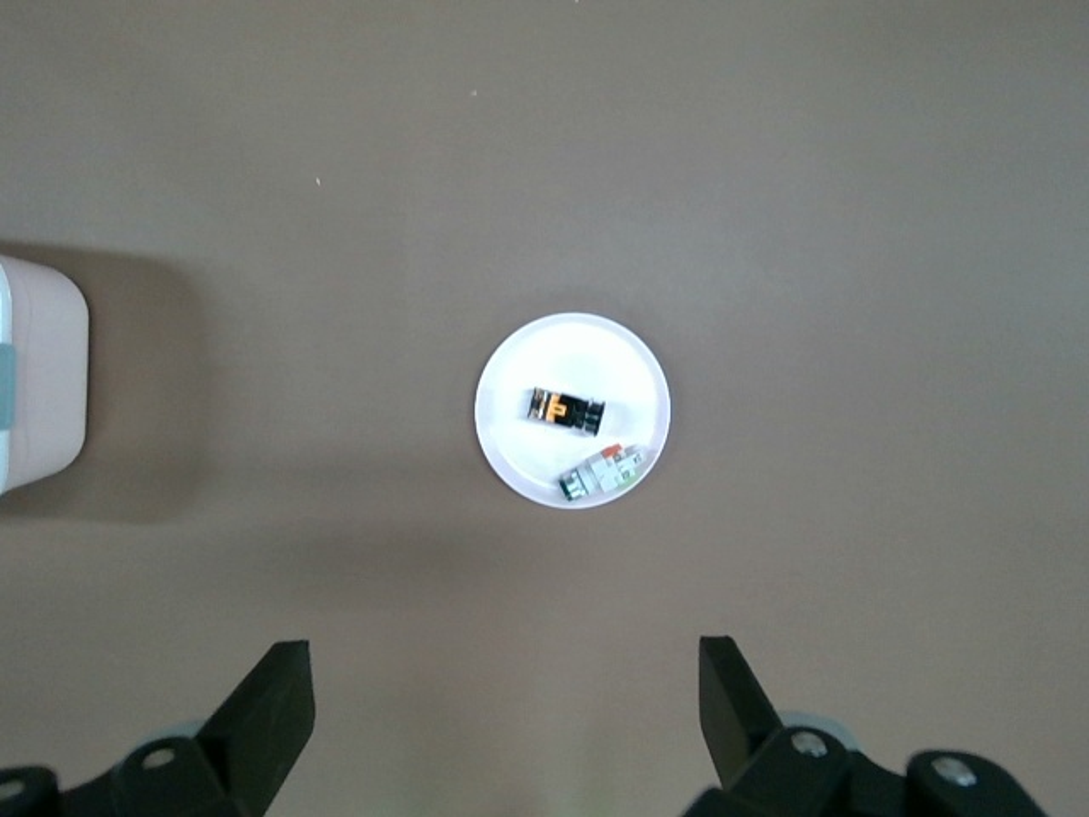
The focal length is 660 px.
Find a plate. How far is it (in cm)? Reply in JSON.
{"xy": [572, 353], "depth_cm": 62.9}
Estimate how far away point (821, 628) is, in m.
0.66
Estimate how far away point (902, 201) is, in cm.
62.8
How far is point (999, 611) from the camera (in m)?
0.67
